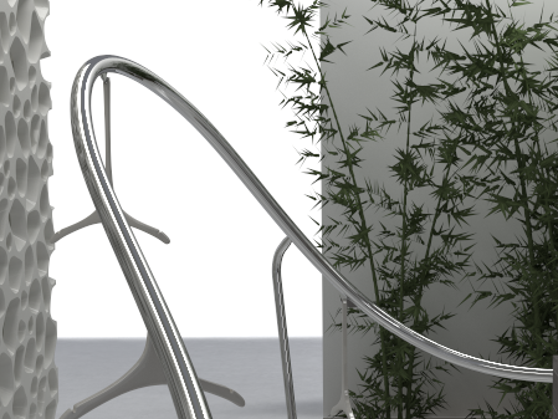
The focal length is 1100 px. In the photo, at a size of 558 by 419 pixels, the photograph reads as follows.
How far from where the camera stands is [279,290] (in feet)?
15.8

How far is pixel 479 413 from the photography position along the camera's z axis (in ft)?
20.8

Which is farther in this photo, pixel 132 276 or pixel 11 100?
pixel 11 100

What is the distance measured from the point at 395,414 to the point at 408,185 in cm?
145

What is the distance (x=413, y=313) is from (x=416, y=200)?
0.87m

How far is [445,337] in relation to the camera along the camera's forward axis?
689cm

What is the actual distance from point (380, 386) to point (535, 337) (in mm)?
1123

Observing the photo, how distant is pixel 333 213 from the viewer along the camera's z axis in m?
6.89

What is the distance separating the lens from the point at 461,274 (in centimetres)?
685

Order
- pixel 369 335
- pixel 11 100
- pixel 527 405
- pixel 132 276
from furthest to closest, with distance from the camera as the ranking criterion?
pixel 369 335 → pixel 527 405 → pixel 11 100 → pixel 132 276

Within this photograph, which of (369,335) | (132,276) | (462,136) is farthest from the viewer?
(369,335)

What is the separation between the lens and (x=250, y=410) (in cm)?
721

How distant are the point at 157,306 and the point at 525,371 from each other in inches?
105

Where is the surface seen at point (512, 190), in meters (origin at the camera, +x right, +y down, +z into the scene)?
(1.46, -0.12, 6.78)

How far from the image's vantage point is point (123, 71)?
3864mm

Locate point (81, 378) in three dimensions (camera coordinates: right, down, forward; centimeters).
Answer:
(-144, 124, 828)

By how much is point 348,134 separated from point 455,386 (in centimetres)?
172

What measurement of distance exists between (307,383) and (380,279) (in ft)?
4.56

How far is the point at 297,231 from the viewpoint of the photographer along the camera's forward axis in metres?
4.67

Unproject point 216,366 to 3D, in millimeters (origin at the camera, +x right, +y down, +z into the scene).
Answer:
(-473, 1209, 8598)

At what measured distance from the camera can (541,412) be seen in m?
5.78

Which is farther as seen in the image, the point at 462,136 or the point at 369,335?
the point at 369,335

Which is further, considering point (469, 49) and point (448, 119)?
point (469, 49)
